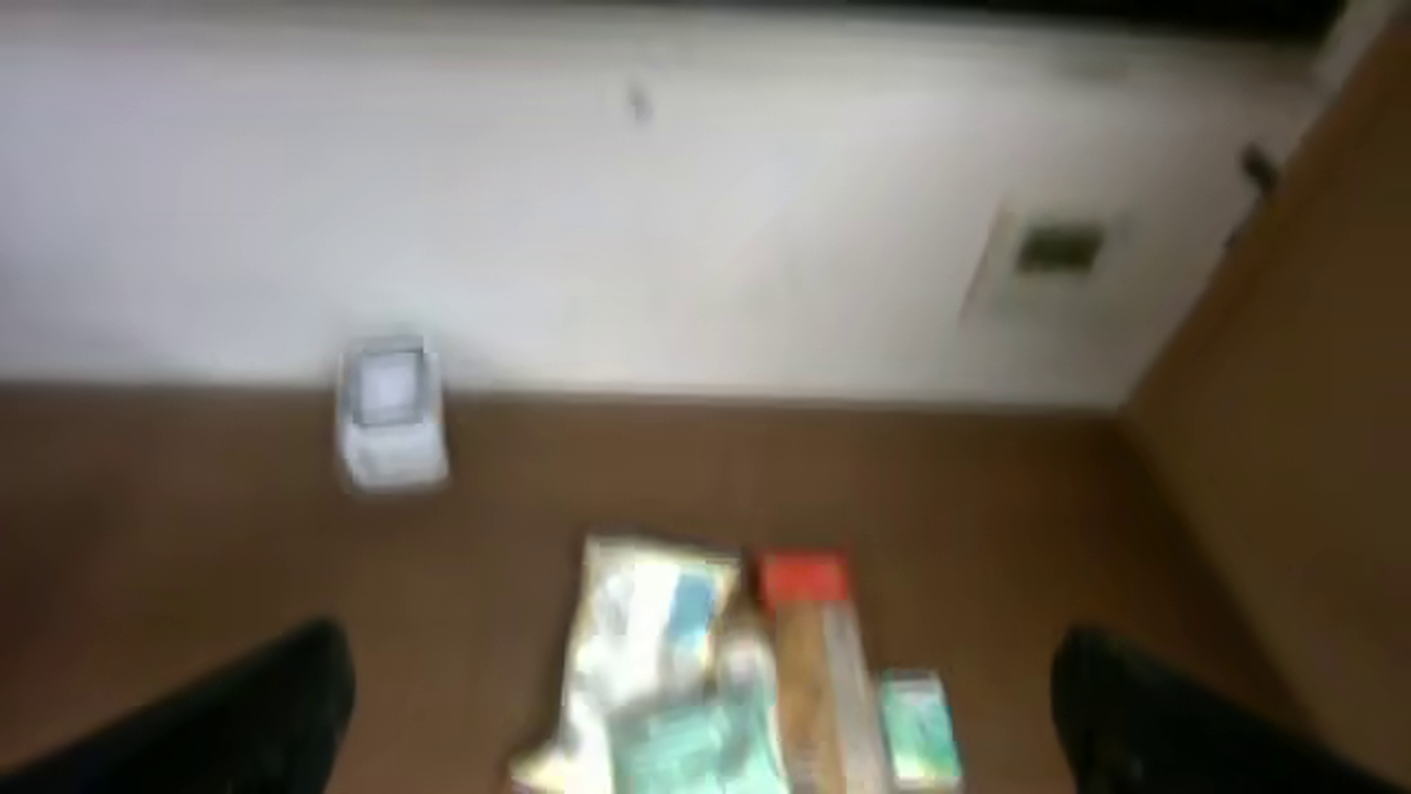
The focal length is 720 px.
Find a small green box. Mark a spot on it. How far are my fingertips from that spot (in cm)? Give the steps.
Where the fingertips would meet: pixel (697, 657), depth ≈ 9.5 cm
Small green box: pixel (916, 728), depth ≈ 53.6 cm
Forward = object depth − fingertip depth = 53.6 − 9.5 = 44.1 cm
Right of the fingertips ≈ 16.3 cm
Down from the fingertips ≈ 21.7 cm
Total distance = √(forward² + right² + down²) = √(44.1² + 16.3² + 21.7²) = 51.8 cm
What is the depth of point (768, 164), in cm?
63.4
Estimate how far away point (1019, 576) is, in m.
0.69
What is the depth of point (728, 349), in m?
0.78
